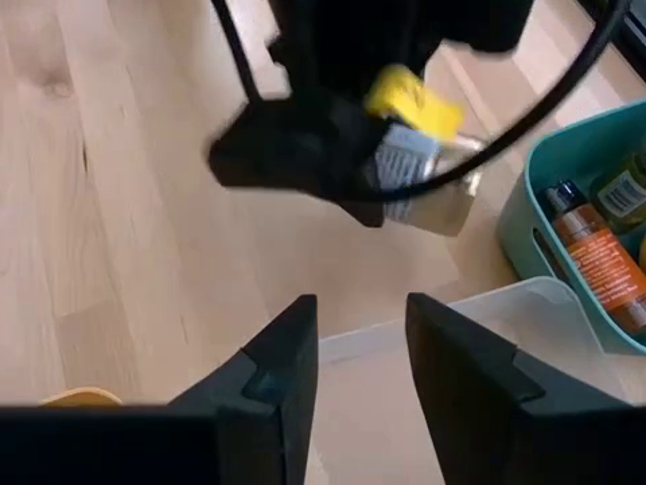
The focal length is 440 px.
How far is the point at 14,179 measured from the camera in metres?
0.34

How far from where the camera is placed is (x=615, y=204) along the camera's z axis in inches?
12.44

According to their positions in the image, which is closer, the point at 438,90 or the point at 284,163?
the point at 284,163

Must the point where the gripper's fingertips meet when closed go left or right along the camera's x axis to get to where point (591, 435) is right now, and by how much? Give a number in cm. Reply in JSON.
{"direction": "right", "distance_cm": 1.8}

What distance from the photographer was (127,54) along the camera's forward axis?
1.267 ft

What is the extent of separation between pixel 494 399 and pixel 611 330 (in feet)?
0.71

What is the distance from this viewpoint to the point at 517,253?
30.9 cm

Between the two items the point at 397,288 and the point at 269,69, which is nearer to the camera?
the point at 397,288

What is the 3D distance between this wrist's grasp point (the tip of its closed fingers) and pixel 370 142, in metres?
0.09

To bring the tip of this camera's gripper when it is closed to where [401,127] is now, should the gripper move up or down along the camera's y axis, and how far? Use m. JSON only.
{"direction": "up", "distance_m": 0.065}

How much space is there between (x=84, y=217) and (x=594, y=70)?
0.46m

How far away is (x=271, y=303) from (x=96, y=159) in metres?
0.18

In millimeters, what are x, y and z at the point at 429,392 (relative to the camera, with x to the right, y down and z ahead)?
(22, 31, 90)

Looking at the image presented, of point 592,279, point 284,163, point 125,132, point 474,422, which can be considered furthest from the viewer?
point 125,132

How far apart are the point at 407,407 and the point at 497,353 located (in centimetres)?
23.5

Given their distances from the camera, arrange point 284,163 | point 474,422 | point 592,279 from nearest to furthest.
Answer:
point 474,422, point 284,163, point 592,279

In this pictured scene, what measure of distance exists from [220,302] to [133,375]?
7.3cm

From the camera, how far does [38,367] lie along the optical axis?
11.41 inches

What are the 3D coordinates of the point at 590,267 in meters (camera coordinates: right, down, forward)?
(0.173, 0.016, 0.287)

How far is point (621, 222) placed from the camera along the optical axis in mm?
325

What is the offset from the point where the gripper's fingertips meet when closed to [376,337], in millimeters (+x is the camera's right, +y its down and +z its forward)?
(28, 47, 196)

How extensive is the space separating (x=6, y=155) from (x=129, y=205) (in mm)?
115

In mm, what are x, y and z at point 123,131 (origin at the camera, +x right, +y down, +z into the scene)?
(-164, -91, 358)

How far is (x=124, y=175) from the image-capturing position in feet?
1.12

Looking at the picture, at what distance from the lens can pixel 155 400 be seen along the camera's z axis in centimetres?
28.5

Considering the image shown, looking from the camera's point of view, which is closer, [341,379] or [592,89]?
[341,379]

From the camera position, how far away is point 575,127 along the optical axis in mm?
284
